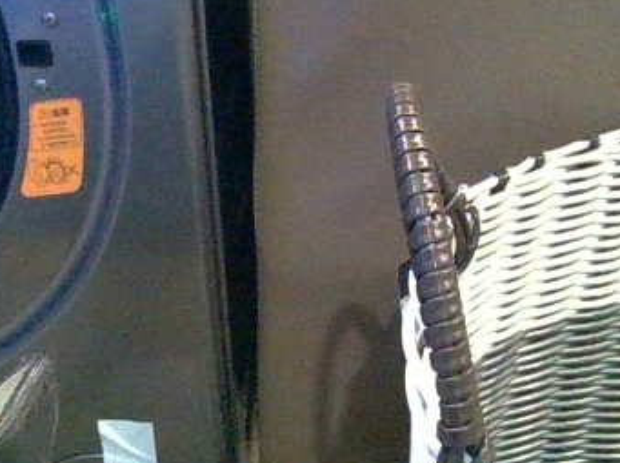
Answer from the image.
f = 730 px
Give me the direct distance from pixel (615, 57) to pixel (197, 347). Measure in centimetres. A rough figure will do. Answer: 31
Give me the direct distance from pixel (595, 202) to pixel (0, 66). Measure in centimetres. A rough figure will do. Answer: 34
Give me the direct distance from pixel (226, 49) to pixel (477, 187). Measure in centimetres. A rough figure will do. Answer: 17
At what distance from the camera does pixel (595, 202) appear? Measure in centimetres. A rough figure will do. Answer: 41
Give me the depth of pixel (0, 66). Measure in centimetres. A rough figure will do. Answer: 39
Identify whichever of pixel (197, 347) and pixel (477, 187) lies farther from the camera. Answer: pixel (197, 347)
